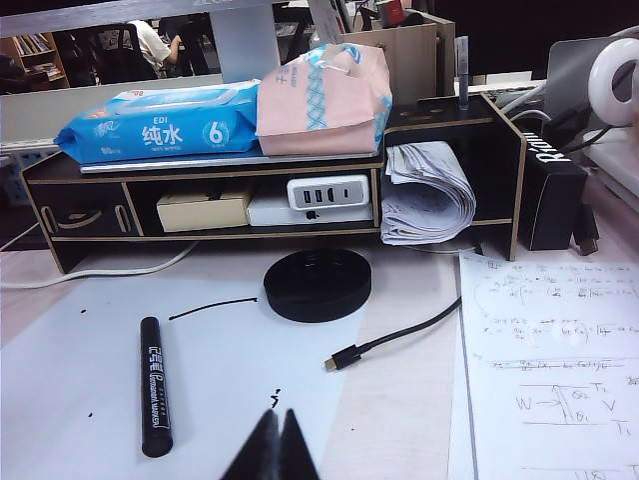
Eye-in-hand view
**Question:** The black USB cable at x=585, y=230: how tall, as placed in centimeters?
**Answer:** 3.6 cm

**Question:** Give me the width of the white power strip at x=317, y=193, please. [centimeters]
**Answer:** 2.9 cm

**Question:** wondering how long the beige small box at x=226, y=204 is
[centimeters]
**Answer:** 9.3 cm

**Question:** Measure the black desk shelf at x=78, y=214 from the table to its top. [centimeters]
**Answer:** 11.1 cm

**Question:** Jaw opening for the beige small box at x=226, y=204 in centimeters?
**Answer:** 3.8 cm

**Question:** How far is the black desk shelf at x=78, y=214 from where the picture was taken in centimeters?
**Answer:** 46.0 cm

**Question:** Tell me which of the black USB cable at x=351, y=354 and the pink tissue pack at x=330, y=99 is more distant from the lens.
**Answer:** The pink tissue pack

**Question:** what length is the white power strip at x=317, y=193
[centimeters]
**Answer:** 7.6 cm

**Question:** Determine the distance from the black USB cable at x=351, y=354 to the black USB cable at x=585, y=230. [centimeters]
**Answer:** 26.4 cm

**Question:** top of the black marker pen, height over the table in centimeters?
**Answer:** 1.7 cm

